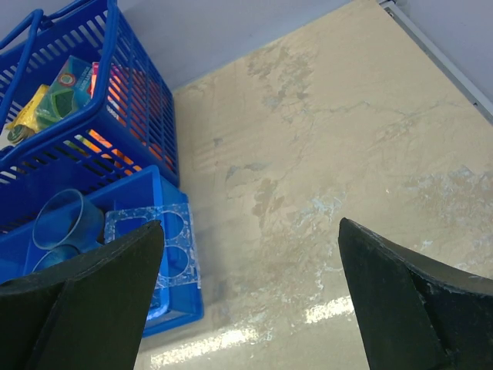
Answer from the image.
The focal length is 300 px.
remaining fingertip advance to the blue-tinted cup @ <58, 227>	14.6cm
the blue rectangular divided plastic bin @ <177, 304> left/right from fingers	8.1cm to the left
